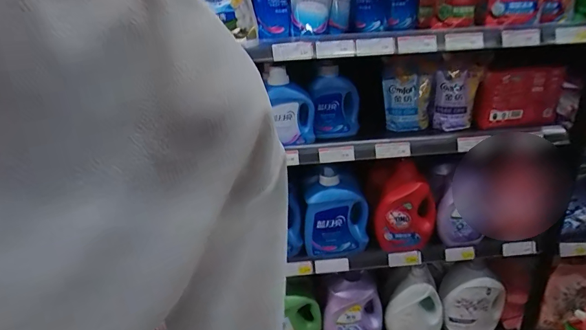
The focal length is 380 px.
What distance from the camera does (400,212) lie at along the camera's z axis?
1.167 metres

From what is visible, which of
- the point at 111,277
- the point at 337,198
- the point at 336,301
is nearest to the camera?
the point at 111,277

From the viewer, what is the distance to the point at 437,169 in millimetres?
1189

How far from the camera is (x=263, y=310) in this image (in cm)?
32.3

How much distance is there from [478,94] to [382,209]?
0.446 meters

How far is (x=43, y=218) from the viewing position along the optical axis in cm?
19.8

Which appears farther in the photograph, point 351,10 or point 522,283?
point 522,283

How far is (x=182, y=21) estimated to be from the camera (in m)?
0.212

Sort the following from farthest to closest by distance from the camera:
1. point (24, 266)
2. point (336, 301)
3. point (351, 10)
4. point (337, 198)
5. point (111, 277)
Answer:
point (336, 301) > point (337, 198) > point (351, 10) > point (111, 277) > point (24, 266)

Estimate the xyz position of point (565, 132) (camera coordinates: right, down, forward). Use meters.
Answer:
(0.781, -0.094, 1.097)

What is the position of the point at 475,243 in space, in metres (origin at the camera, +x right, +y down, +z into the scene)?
(0.569, 0.245, 1.197)

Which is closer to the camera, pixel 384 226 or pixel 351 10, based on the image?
pixel 351 10

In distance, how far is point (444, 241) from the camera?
4.048 ft

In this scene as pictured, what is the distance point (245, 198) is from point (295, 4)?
30.62 inches

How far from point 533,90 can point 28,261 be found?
1.289 meters

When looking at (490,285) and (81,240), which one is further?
(490,285)

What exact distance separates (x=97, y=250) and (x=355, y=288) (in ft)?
3.813

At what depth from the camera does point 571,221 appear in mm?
1251

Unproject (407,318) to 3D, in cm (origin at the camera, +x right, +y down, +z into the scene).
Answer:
(38.1, 51.0, 127.8)

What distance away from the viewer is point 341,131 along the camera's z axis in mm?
1101

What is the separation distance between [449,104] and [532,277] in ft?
2.417

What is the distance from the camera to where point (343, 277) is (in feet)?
4.177

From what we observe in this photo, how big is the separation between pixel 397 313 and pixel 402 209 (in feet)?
1.337
